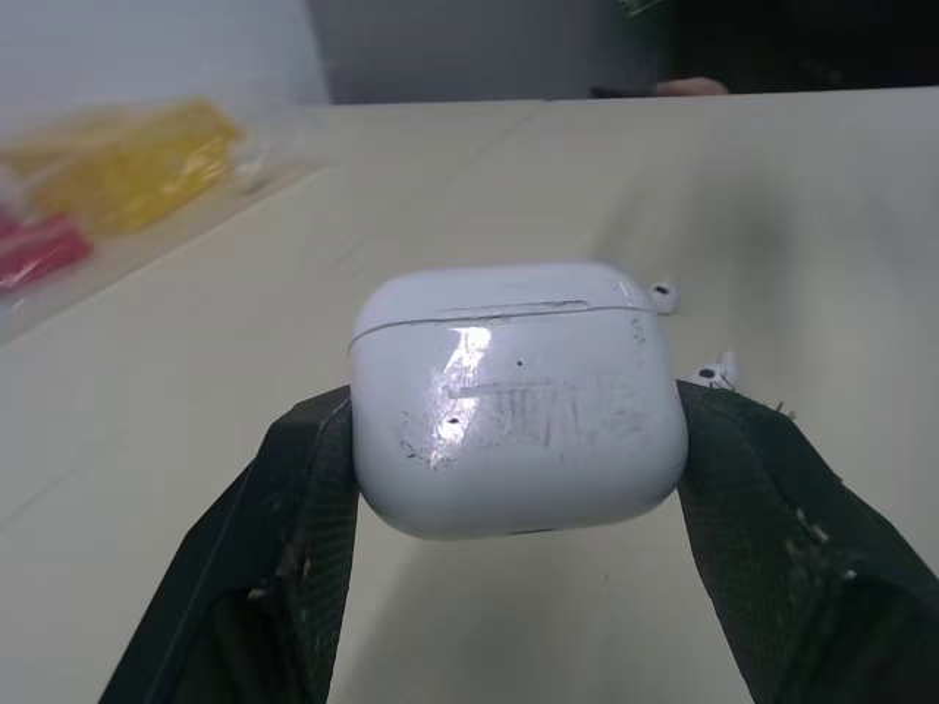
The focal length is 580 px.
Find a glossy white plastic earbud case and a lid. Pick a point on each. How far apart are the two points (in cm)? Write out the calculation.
Glossy white plastic earbud case: pixel (517, 407), depth ≈ 8.3 cm
Lid: pixel (536, 289), depth ≈ 9.5 cm
Gap across the image ≈ 1.9 cm
Depth gap = 9.5 - 8.3 = 1.2 cm
Total distance = √(gap across the image² + depth gap²) = √(1.9² + 1.2²) = 2.2 cm
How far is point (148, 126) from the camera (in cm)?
47.0
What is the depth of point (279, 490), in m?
0.067
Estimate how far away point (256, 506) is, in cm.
6.5
